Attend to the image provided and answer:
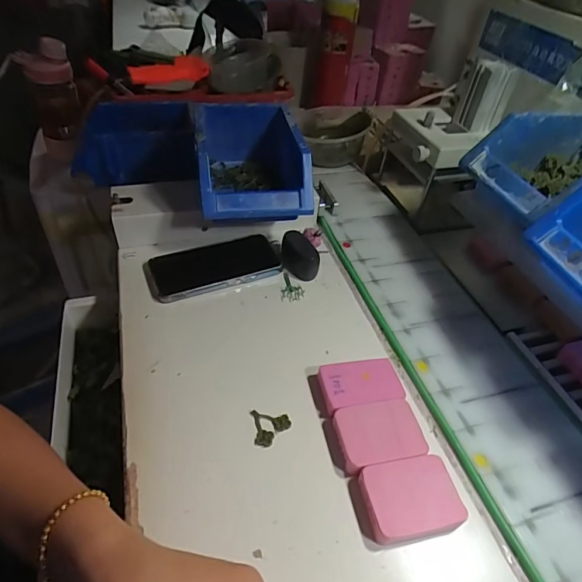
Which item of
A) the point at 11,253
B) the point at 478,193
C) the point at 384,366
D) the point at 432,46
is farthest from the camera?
the point at 11,253

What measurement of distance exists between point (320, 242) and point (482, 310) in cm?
20.7

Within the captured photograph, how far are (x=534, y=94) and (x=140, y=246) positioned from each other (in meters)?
0.532

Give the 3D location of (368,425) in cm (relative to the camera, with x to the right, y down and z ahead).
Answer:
(6.4, 11.2, 34.7)

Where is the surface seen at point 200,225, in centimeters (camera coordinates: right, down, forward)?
(-11.2, -8.0, 51.6)

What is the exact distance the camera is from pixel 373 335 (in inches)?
17.41

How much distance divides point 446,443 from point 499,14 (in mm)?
555

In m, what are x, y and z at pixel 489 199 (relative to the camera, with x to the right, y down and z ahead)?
(0.222, -0.102, 0.468)

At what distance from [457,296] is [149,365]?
345 millimetres

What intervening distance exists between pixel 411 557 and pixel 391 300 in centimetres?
42.9

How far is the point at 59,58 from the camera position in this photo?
2.359ft

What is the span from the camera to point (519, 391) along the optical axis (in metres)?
0.393

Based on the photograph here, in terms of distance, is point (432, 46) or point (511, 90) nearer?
point (511, 90)

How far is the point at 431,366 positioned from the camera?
0.405 meters

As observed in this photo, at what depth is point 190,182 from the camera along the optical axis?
552 mm

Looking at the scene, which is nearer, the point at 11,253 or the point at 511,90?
the point at 511,90

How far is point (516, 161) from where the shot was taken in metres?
0.443

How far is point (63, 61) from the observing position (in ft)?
2.379

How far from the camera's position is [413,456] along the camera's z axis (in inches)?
12.94

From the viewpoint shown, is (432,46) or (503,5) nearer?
(503,5)

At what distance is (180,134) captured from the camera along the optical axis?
1.800ft

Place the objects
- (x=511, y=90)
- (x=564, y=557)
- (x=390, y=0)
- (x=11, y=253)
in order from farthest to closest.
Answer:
(x=11, y=253), (x=390, y=0), (x=511, y=90), (x=564, y=557)

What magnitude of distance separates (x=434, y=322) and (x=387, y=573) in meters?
0.435
